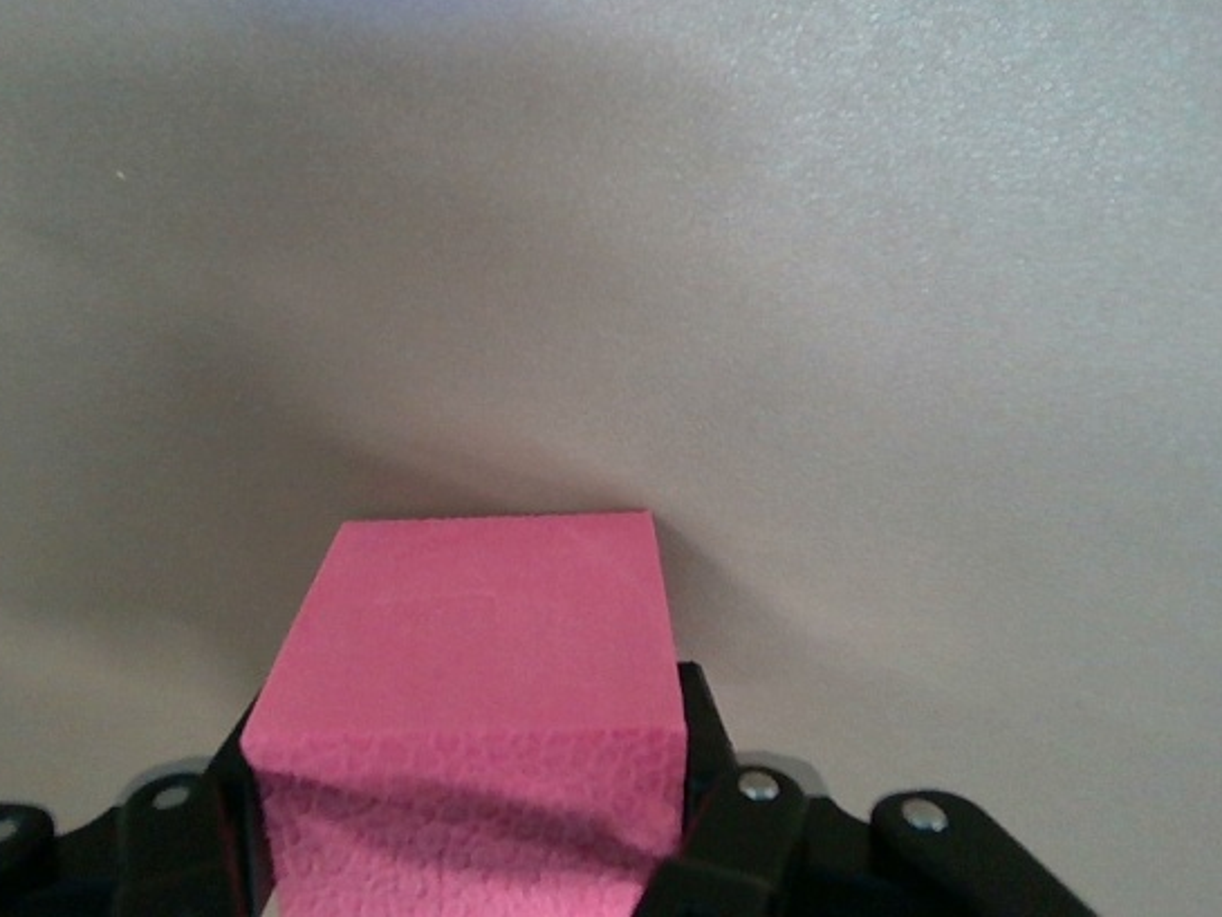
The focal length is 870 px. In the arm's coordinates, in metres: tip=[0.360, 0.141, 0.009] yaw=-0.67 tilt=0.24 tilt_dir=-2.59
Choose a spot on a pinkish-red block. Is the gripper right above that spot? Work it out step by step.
Pinkish-red block: at (463, 743)
Where the gripper would land: (499, 642)
Offset right in the image ≈ 0.003 m
Offset up in the image ≈ 0.030 m, ignoring height (the point only appears below the landing spot because of the viewpoint)
Image right, in the arm's axes = (cos(yaw), sin(yaw)) = (cos(-0.67), sin(-0.67)) = (0.784, -0.621)
Image up, in the arm's axes = (-sin(yaw), cos(yaw)) = (0.621, 0.784)
Move = offset right * image right + offset up * image up = 0.003 * (0.784, -0.621) + 0.030 * (0.621, 0.784) = (0.021, 0.022) m
New position = tip + move = (0.360, 0.141) + (0.021, 0.022) = (0.381, 0.163) m
Distance to move = sqrt(0.021^2 + 0.022^2) = 0.030 m
Lined up (within 0.02 m)? 0.030 >= 0.02, so no
